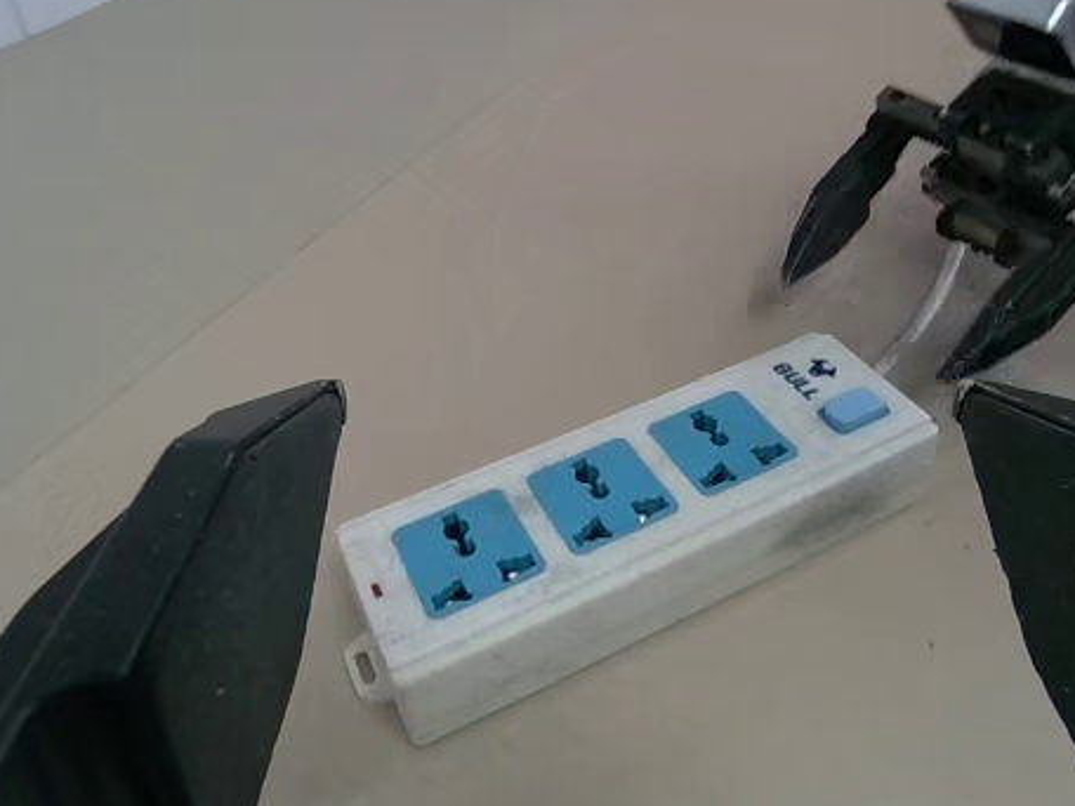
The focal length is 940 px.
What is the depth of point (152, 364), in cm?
36.4
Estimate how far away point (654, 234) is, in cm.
41.6
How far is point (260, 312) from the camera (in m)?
0.387
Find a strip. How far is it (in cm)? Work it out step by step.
Pixel: (630, 519)
Endpoints: (602, 421), (687, 616)
Size in pixels = √((687 - 602)² + (616 - 421)²) = 213 px
True size ≈ 6.2 cm
Depth = focal length × true size / size in pixels = 940 × 6.2 / 213 = 27.4 cm
